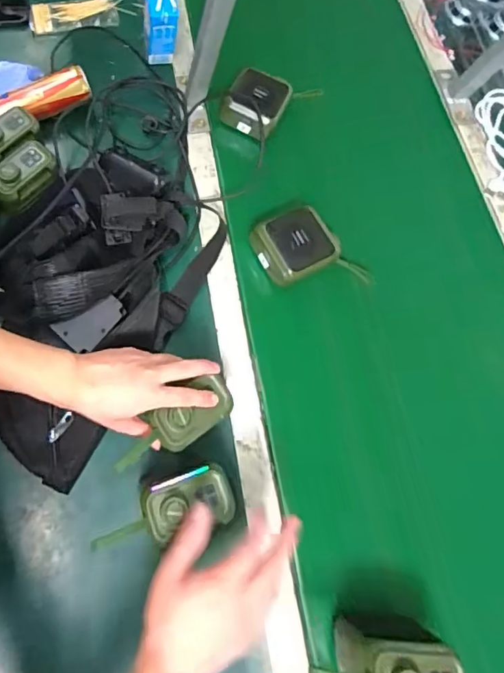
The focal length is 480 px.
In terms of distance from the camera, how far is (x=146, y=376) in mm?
499

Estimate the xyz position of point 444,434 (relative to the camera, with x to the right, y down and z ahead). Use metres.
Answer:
(0.286, 0.128, 0.963)

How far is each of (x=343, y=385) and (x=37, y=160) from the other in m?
0.70

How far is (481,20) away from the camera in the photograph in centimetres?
83.9

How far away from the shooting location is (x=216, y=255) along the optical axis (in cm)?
66.4

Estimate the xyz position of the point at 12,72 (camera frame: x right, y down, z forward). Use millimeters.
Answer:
(-371, -404, 611)

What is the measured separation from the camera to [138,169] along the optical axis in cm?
60.4

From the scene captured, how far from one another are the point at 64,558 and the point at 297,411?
557mm

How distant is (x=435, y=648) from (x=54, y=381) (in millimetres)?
425

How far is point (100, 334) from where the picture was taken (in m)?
0.56

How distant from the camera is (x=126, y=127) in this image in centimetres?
66.3

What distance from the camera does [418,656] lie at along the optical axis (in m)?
0.58

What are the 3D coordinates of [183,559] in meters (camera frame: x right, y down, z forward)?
(-0.070, 0.174, 0.473)

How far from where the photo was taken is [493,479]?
3.057ft

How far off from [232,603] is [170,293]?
32.4cm

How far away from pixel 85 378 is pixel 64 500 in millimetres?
189

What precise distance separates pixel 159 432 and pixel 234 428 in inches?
5.23

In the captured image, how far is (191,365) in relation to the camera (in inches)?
20.84
